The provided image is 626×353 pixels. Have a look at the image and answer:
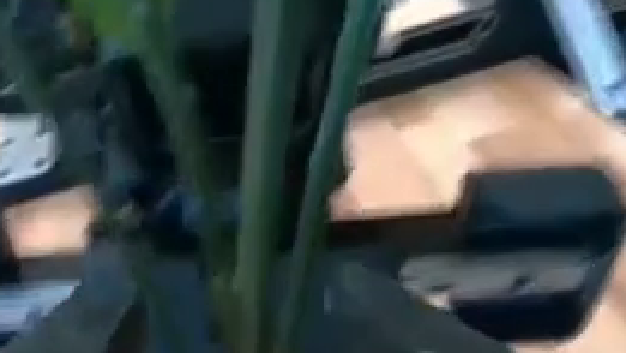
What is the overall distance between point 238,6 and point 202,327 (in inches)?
2.70

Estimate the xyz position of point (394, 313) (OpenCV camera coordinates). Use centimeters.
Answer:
(0.9, 1.6, 9.1)

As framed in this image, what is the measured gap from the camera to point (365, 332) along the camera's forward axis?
0.305 feet

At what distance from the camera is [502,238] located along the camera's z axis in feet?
0.621

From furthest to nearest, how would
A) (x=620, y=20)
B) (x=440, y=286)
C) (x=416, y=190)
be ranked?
(x=620, y=20), (x=416, y=190), (x=440, y=286)

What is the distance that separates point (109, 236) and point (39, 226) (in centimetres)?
41.6

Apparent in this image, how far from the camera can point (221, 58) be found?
0.157 metres

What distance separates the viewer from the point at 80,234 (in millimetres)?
552

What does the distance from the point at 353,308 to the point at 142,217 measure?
9.7cm

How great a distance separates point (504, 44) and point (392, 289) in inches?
22.80

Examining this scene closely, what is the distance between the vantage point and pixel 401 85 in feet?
2.114

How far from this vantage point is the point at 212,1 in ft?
0.515

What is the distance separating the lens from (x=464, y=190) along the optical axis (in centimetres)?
19.1

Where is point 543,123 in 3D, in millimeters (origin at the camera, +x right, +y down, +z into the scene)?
(157, -37, 578)

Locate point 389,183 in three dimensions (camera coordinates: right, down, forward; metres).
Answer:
(0.049, 0.005, 0.546)

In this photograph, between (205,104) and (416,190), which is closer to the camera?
(205,104)

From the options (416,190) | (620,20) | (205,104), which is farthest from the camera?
(620,20)

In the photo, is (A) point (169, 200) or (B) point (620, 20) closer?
(A) point (169, 200)

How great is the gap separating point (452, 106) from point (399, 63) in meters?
0.064

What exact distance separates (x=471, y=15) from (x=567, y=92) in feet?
0.382

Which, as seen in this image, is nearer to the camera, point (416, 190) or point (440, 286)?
point (440, 286)

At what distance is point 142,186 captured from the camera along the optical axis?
0.185 m

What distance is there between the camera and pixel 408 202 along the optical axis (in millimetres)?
525
